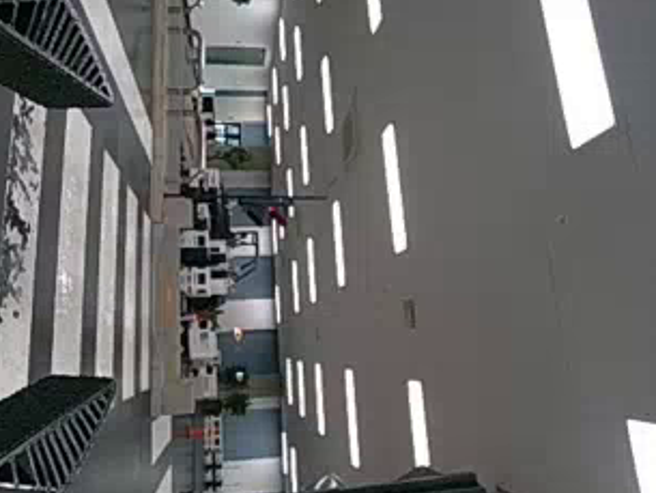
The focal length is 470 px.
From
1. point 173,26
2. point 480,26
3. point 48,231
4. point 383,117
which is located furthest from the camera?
point 173,26

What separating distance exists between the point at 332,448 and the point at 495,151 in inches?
239.86

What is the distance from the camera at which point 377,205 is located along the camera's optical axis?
520.7 centimetres

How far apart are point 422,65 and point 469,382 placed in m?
2.546

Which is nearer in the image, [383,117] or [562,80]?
[562,80]

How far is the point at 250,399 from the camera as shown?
42.954 feet

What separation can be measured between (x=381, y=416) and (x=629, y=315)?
358.5cm

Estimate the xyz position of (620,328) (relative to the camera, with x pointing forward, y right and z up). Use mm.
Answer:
(2062, 1216, -341)

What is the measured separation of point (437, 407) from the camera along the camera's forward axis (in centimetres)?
380.6

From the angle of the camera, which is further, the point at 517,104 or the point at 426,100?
the point at 426,100

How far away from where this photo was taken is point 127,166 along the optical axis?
16.114ft

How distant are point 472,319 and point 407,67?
7.772 ft

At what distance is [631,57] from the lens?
1945 millimetres

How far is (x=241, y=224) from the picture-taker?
12744 millimetres

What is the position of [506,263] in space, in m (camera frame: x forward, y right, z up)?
(2.864, 1.047, -0.100)

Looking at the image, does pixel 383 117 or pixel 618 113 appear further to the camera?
pixel 383 117

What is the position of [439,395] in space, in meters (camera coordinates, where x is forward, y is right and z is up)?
(3.774, 0.868, -1.167)

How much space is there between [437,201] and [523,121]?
1176 mm

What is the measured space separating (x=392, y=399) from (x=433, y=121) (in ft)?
9.106

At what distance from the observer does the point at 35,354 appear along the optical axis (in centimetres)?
247.1

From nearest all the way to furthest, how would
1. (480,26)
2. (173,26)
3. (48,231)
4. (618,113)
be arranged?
(618,113)
(48,231)
(480,26)
(173,26)

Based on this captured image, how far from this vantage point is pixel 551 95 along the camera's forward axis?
2.420m

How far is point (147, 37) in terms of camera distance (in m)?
6.173
